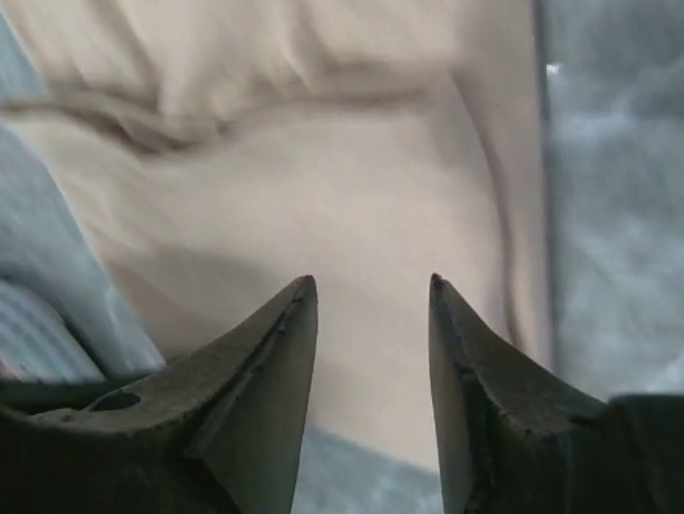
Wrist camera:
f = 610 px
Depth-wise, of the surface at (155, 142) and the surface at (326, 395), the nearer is the surface at (155, 142).
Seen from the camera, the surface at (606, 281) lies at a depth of 19.9 cm.
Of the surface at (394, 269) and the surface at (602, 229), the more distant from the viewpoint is the surface at (394, 269).
